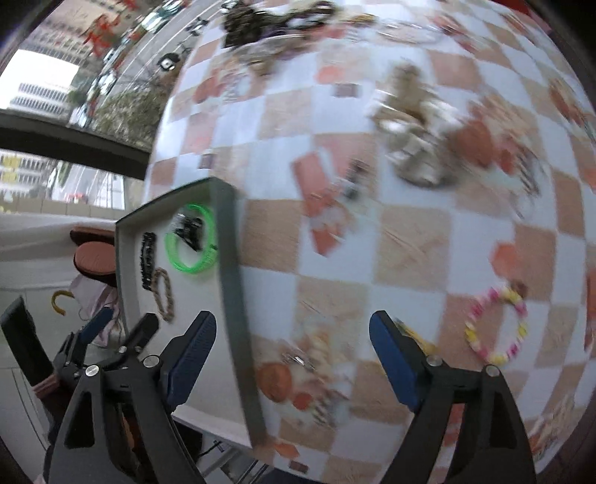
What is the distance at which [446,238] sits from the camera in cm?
15.2

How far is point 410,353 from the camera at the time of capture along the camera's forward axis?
0.241 ft

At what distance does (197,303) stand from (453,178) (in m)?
0.285

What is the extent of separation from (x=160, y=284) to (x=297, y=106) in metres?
0.272

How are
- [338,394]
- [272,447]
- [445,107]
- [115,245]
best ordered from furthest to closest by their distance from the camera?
[115,245] → [272,447] → [338,394] → [445,107]

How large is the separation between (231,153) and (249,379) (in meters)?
0.243

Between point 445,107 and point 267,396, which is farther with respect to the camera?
point 267,396

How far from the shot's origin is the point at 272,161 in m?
0.213

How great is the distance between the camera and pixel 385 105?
145mm

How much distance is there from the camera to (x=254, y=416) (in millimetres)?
198

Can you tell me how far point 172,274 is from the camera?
0.257m

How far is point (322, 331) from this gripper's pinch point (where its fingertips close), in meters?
0.074

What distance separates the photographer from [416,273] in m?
0.162

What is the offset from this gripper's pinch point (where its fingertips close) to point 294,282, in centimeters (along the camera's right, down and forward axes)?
(0.0, -1.2, 7.3)

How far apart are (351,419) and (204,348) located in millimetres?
175

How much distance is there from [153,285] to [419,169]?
1.077ft

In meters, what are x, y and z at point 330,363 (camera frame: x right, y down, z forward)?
(0.035, 0.098, 0.187)

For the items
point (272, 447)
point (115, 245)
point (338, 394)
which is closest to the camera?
point (338, 394)

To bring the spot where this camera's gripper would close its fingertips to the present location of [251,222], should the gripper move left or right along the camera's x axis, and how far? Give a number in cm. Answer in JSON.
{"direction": "left", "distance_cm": 4.1}

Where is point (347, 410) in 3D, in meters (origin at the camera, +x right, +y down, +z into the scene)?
(0.053, 0.151, 0.178)

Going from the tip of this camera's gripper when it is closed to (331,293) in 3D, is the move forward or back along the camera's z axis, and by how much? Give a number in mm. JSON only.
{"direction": "forward", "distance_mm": 60}

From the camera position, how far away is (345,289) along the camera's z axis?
185 millimetres

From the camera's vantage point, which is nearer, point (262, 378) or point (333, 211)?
point (333, 211)

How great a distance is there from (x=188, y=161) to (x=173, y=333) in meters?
0.225

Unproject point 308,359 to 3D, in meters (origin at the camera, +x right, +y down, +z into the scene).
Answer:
(0.015, 0.097, 0.195)

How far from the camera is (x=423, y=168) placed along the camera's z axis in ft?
0.496
